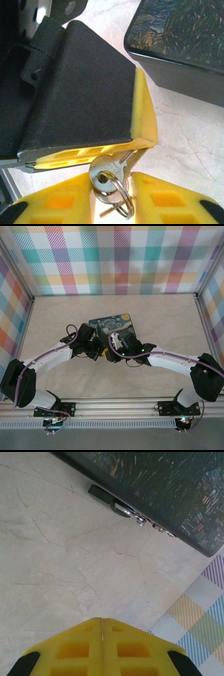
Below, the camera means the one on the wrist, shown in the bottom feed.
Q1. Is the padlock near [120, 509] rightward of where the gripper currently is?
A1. Yes.

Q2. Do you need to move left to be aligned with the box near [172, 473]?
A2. No.

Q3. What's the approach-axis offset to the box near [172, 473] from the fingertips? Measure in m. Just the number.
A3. 0.026

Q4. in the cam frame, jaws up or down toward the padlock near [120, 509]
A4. up

